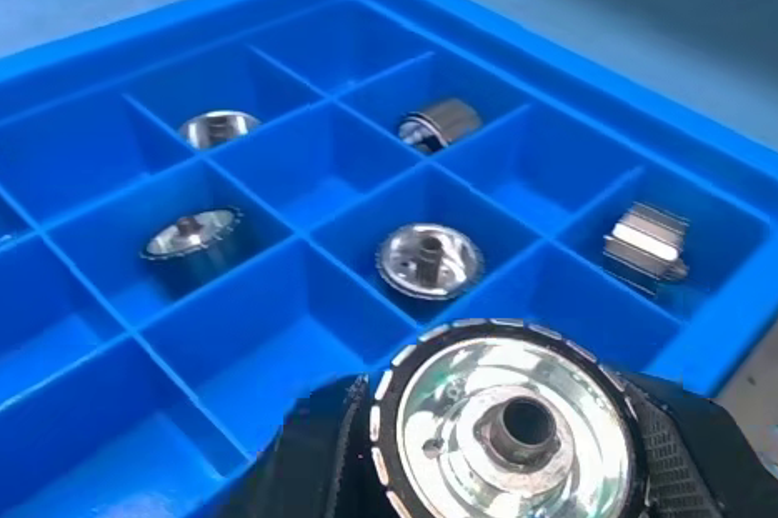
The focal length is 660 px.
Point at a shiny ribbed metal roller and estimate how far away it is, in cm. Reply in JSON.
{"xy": [510, 485], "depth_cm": 7.7}
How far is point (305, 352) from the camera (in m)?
0.21
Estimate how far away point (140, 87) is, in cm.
23.6
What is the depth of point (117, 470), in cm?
18.5
